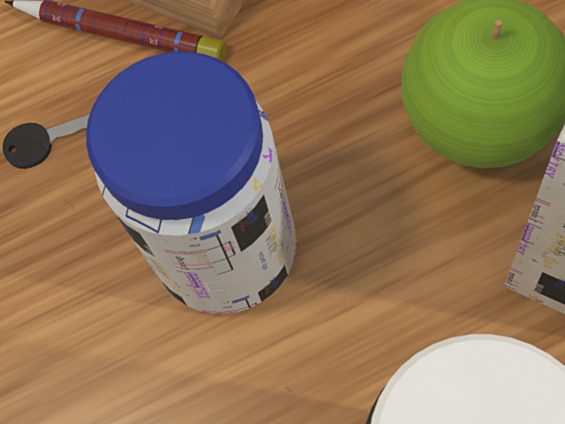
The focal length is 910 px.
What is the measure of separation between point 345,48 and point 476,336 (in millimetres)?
235

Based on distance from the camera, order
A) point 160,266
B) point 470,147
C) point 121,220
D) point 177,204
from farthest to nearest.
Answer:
point 470,147, point 160,266, point 121,220, point 177,204

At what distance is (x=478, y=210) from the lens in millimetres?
394

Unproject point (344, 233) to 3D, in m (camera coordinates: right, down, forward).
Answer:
(0.027, 0.009, 0.396)

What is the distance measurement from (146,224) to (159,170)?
2.3 cm

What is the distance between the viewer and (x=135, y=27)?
0.437 metres

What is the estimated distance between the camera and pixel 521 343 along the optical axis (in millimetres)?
225

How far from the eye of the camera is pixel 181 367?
38.0 cm

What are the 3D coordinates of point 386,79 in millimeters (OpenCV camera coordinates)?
(48, -62, 424)

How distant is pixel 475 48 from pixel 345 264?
105mm

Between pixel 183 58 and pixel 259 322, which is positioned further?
pixel 259 322

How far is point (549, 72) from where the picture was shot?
35.0 centimetres

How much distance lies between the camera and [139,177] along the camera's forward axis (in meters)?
0.288

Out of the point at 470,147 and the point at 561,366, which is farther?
the point at 470,147

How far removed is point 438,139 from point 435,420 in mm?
172

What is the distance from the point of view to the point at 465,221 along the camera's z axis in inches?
15.44

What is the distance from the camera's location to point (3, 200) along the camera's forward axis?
0.420m

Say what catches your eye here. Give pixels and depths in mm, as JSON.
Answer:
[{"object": "marker", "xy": [121, 28], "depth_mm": 439}, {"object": "jar", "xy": [194, 179], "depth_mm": 286}]
